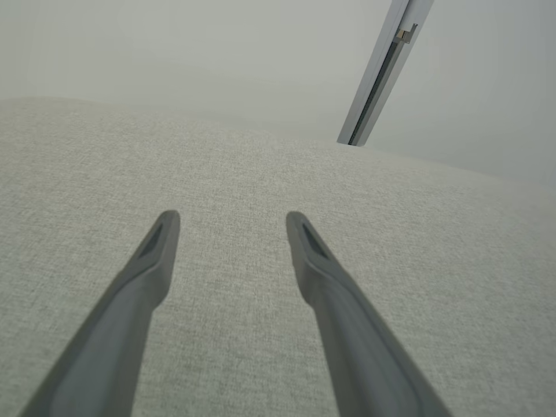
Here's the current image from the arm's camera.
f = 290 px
So how far away from us is the spot at (x=487, y=379) in this picture, in inches? Format: JSON
=> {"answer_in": 6.4}
How far is it from the spot at (x=487, y=379) over to the spot at (x=32, y=246), in inches? Format: JSON
=> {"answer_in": 10.5}
Camera distance of the spot at (x=316, y=126), in inches? Format: JSON
=> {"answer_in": 26.4}
How far from the spot at (x=457, y=373) is the spot at (x=233, y=336), in inches? Format: JSON
=> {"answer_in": 4.7}
Give me the depth of the spot at (x=32, y=246). (in inches) Format: JSON
=> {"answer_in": 6.1}
